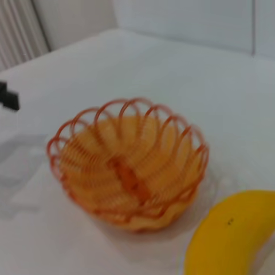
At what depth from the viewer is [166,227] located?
0.912 feet

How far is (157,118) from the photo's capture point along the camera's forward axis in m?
0.364

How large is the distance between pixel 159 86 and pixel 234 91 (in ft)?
0.367

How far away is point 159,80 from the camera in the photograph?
52.6 centimetres

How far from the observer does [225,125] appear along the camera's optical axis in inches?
15.15

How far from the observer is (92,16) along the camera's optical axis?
127.1 cm

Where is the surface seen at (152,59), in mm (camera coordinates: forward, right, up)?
(610, 27, 136)

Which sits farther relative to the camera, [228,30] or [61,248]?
[228,30]

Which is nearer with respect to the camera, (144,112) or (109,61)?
(144,112)

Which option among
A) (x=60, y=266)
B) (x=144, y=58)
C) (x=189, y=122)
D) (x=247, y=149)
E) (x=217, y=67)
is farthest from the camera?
(x=144, y=58)

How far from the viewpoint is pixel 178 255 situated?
0.254 m

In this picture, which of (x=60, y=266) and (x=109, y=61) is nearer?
(x=60, y=266)

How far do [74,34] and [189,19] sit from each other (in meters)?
0.971

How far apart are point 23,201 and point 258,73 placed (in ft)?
1.126

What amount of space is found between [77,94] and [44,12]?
1.276 m

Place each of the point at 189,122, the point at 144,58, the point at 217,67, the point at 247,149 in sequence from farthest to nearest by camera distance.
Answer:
the point at 144,58, the point at 217,67, the point at 189,122, the point at 247,149

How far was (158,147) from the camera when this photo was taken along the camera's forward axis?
358 mm

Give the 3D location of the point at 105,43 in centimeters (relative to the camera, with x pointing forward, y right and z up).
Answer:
(75.9, -6.9, 20.4)

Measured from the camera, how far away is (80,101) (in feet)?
1.716

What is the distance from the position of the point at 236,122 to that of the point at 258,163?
0.078 m

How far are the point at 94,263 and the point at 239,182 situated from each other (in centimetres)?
13.9

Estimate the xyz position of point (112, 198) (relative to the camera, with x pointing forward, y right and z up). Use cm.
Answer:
(31.5, -2.3, -5.5)

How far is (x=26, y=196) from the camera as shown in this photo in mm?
351
